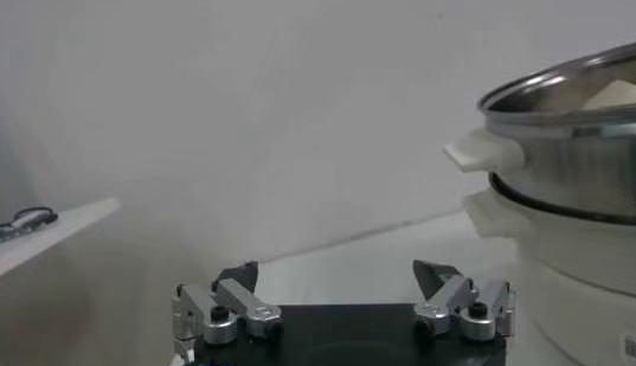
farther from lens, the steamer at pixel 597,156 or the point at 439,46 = point at 439,46
